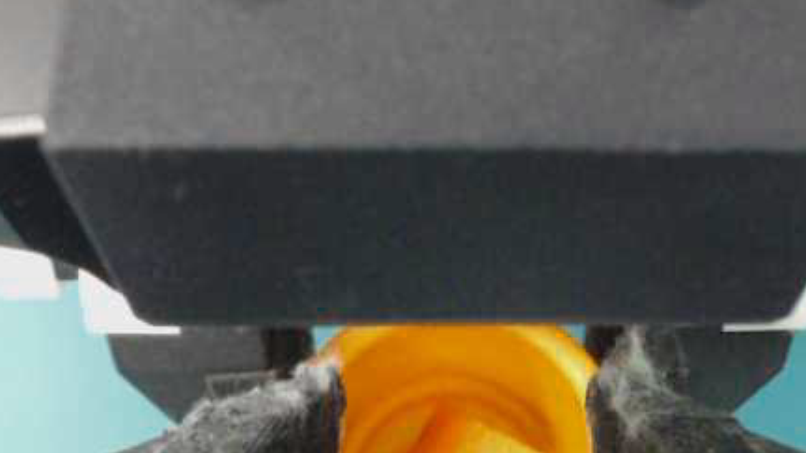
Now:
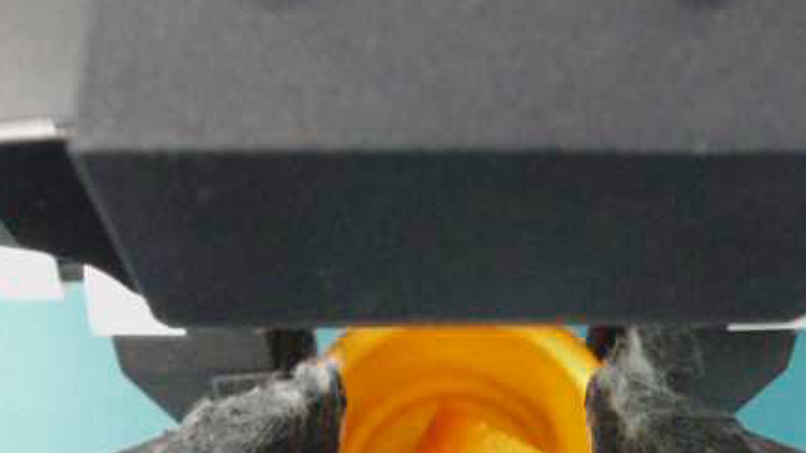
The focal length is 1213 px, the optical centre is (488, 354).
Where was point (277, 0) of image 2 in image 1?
out of view
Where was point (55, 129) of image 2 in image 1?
[29, 126]
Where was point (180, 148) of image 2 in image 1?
[152, 146]
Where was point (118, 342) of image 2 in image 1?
[113, 341]
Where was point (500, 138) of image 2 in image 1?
[474, 137]
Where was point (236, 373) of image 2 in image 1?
[230, 373]
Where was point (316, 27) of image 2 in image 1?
[290, 25]
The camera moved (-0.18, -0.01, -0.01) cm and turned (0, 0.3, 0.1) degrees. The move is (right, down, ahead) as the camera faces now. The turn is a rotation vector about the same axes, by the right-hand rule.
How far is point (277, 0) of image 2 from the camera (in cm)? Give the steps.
Same point in image 1: out of view, so can't triangulate
Estimated depth ≈ 6.9 cm
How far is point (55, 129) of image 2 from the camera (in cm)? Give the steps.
Same point in image 1: (29, 126)
Lens distortion: small
Without the rotation = (29, 126) rotated by (0, -0.3, -0.1) degrees = (21, 126)
Shift in x = 21 - 55 = -34 px
Pixels from centre = 21 - 488 = -467 px
Depth = (focal length · move right - pixels from centre · move ahead) / shift = (1213 · (-0.18) - (-467) · (-0.01)) / (-34) = (-218.34 - 4.67) / (-34) = -223.01 / (-34) = 6.6 cm
